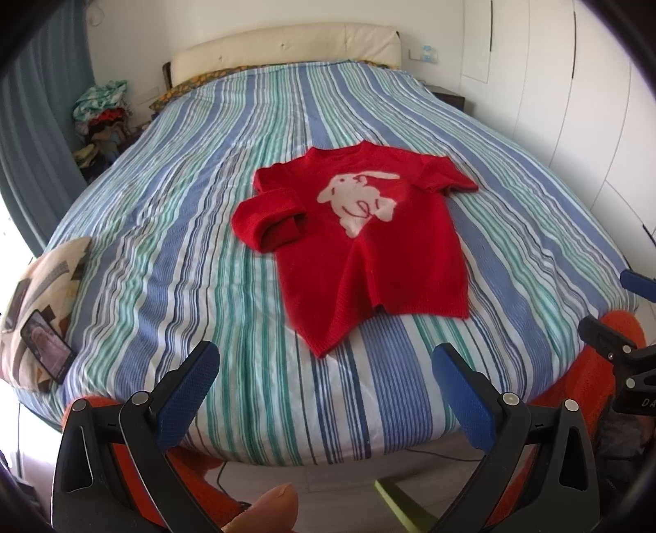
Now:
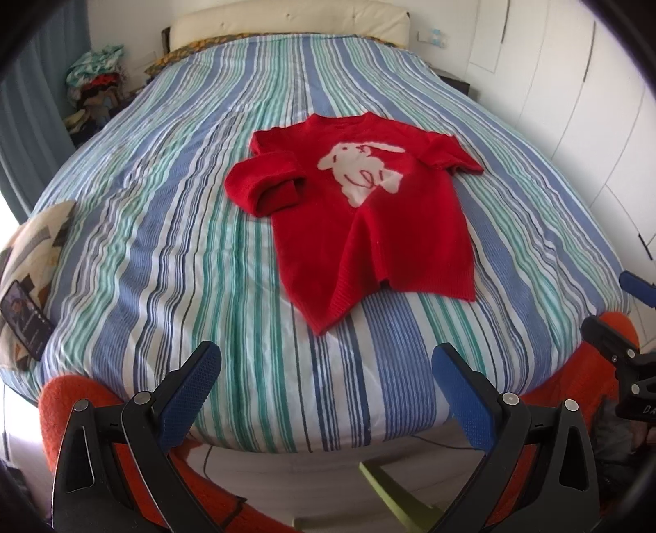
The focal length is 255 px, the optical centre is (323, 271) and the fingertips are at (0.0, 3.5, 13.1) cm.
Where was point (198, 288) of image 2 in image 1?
[211, 320]
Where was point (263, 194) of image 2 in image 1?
[266, 231]
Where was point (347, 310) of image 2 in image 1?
[345, 334]
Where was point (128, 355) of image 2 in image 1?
[149, 380]
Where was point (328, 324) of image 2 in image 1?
[328, 348]
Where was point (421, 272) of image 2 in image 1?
[415, 295]
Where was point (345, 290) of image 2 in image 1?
[343, 316]
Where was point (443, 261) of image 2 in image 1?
[436, 282]
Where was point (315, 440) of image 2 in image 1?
[319, 452]
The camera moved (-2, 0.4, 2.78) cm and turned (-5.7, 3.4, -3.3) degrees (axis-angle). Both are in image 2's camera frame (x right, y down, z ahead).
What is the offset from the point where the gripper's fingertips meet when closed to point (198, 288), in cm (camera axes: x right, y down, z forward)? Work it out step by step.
In image 1: (211, 320)
Lens distortion: small
Without the rotation = (211, 320) rotated by (5.7, -3.4, 3.3) degrees = (192, 288)
Parallax in x = 192 - 198 = -6 px, too small to triangulate
Depth ≈ 27.3 cm
Right of the camera ≈ -14.8 cm
Down from the camera ≈ 2.0 cm
From the fingertips = (right, down, depth) - fingertips = (-14.8, 2.0, 27.3) - (0.0, 3.5, 13.1) = (-14.8, -1.5, 14.2) cm
Between the fingers? no
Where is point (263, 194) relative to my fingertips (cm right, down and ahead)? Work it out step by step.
In image 1: (266, 231)
Lens distortion: too large to triangulate
Depth ≈ 33.9 cm
Right of the camera ≈ -8.5 cm
Down from the camera ≈ -10.8 cm
From the fingertips = (right, down, depth) - fingertips = (-8.5, -10.8, 33.9) - (0.0, 3.5, 13.1) = (-8.5, -14.3, 20.8) cm
Between the fingers? no
